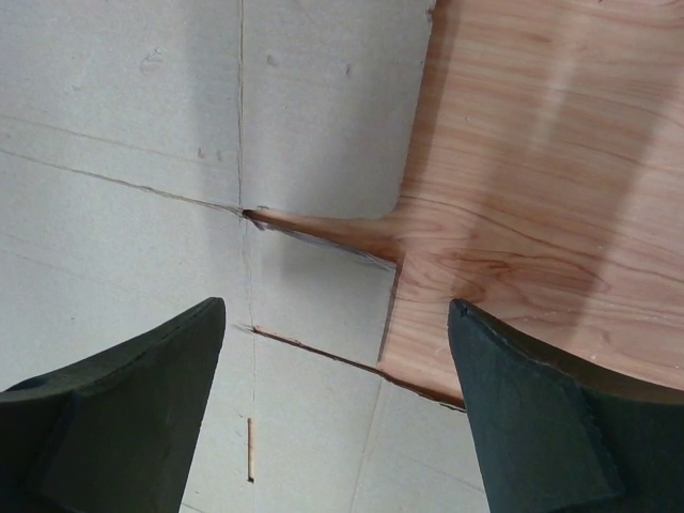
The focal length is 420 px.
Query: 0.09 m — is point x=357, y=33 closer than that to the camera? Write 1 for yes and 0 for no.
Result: 0
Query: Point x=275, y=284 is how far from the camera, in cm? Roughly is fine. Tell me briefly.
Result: Point x=275, y=284 lies at roughly 17 cm from the camera.
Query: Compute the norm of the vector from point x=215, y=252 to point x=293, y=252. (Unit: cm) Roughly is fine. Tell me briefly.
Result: The distance separating point x=215, y=252 and point x=293, y=252 is roughly 4 cm.
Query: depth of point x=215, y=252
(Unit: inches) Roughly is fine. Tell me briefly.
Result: In this image, the depth of point x=215, y=252 is roughly 7 in.
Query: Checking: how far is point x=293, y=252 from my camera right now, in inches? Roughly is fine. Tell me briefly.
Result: Point x=293, y=252 is at a depth of 6 in.
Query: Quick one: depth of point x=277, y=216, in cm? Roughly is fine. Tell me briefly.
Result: From the lens, point x=277, y=216 is about 16 cm away.
